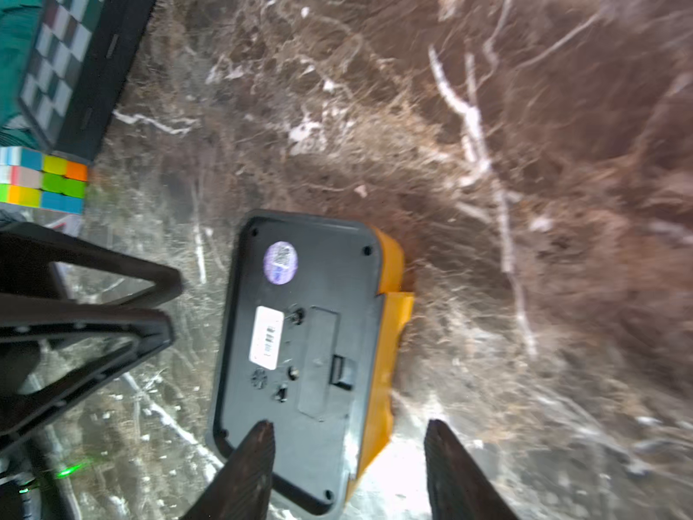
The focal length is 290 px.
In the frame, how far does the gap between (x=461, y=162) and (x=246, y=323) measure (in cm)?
15.4

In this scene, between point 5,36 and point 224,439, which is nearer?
point 224,439

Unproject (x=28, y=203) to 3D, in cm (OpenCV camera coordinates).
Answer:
(-33.4, -5.5, 30.6)

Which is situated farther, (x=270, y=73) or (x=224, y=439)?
(x=270, y=73)

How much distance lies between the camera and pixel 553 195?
145 mm

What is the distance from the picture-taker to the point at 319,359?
0.510 feet

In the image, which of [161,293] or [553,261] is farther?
[161,293]

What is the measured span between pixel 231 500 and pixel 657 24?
0.230 meters

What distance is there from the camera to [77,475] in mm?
325

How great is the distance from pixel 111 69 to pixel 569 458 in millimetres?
470

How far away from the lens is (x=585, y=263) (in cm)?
13.8

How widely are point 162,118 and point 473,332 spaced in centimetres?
32.4

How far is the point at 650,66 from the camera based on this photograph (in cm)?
13.2

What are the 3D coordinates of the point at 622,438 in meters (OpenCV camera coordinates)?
(0.123, 0.074, 0.128)

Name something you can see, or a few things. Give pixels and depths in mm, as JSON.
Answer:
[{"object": "puzzle cube", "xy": [39, 180], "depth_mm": 310}]

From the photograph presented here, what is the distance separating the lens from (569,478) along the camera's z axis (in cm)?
13.5

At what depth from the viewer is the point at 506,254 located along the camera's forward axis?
0.152 m

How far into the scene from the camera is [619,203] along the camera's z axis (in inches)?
5.26
